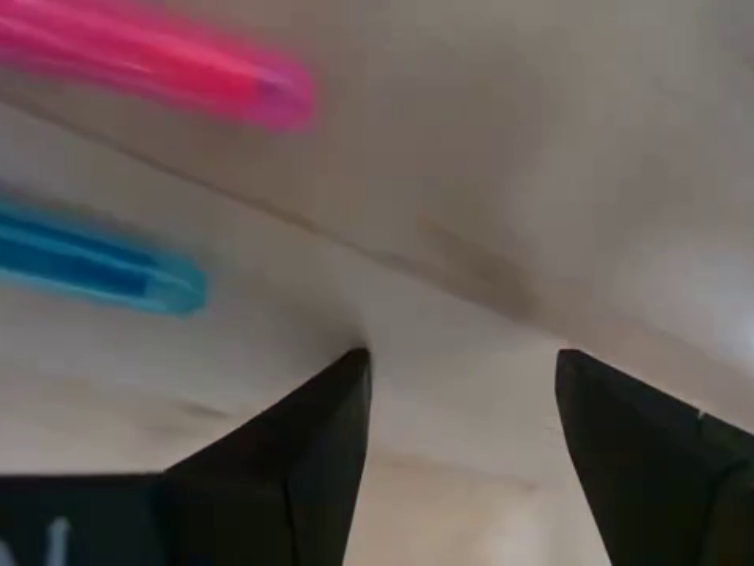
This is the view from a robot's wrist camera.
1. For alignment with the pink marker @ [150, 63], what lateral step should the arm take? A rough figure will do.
4 cm to the left
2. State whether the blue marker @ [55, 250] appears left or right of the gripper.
Left
